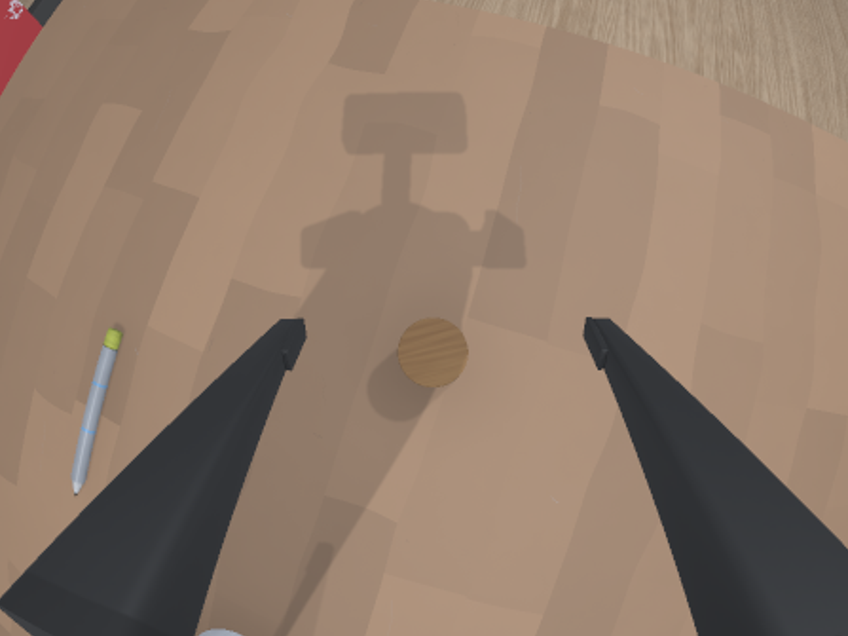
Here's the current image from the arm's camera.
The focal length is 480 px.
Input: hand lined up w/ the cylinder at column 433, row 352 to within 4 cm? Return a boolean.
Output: False
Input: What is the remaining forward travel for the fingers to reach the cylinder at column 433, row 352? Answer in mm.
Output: About 93 mm
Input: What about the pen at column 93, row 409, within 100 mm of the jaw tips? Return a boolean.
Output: False
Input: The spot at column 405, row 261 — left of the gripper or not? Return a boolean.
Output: True
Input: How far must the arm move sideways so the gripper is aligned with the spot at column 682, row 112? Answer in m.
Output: 0.165 m to the right
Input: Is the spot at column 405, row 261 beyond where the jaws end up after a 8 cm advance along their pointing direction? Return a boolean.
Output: True
